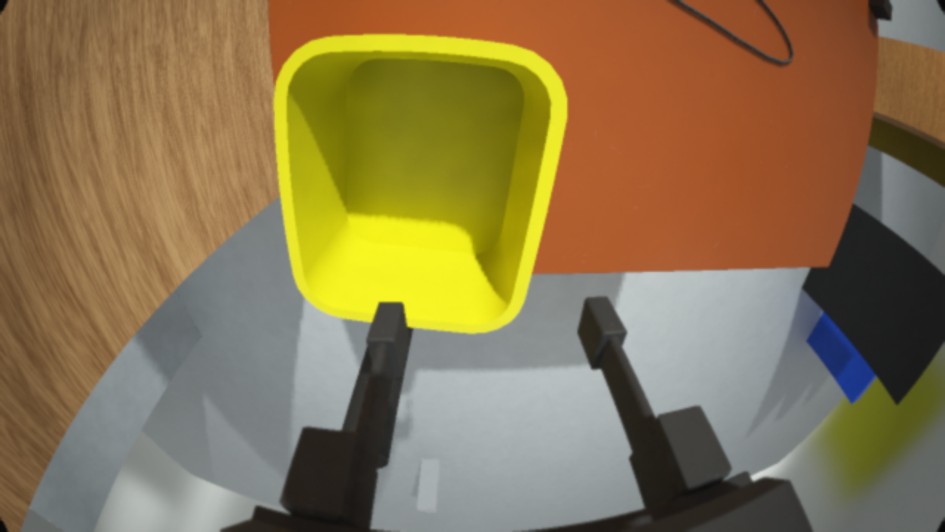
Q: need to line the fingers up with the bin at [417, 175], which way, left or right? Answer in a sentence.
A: The bin is positioned to the gripper's left.
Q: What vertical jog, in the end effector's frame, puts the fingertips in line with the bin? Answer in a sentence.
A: In the eye-in-hand camera, the up/down gap between the gripper's aim and the bin is 1.0cm up.
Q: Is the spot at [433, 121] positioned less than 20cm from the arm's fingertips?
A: Yes
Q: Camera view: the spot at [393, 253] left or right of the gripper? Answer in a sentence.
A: With respect to the fingers, the spot at [393, 253] is located on the left.
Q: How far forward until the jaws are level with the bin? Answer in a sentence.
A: The approach-axis offset between the TCP and the bin is 15.2cm.
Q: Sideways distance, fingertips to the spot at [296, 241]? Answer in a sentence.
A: The lateral move that lines the hand up with the spot at [296, 241] is 10.6cm to the left.
